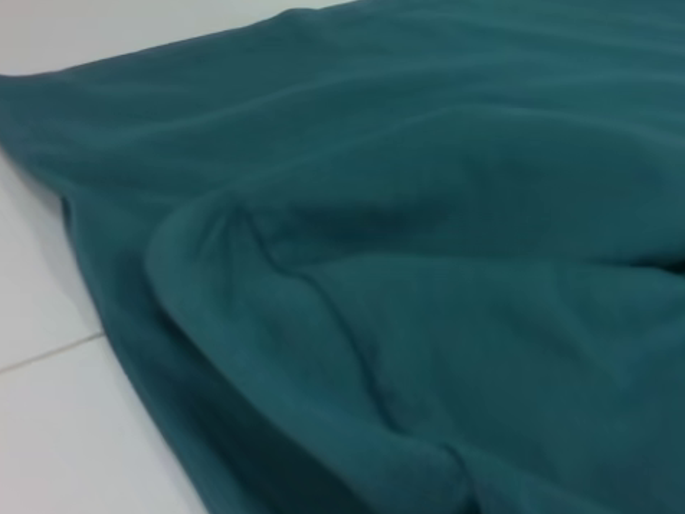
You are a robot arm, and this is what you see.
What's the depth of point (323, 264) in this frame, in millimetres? 313
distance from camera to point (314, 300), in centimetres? 29.5
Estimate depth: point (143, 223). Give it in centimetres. 35.0
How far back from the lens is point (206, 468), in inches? 9.9
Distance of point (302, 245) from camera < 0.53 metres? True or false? True.
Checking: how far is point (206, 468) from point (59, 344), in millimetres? 82
